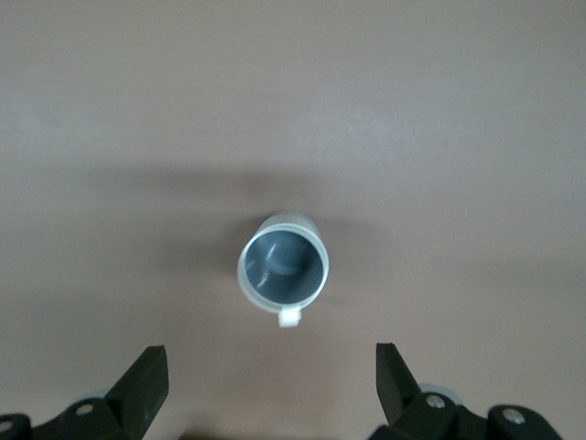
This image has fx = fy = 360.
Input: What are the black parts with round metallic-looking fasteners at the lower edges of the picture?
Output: Gripper fingers
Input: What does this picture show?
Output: A white cup with a grey-blue inside sits on a plain pale surface, with two black gripper fingers at the bottom edge of the view.
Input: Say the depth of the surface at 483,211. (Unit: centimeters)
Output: 40.8cm.
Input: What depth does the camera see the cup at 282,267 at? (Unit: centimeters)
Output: 41.9cm.
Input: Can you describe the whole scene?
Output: A plain, greyish-beige surface fills the view, with soft shadows across it. Near the middle is a white mug with a darker bluish interior and its handle pointing toward the bottom of the picture. Two black gripper fingers reach in from the lower left and lower right.
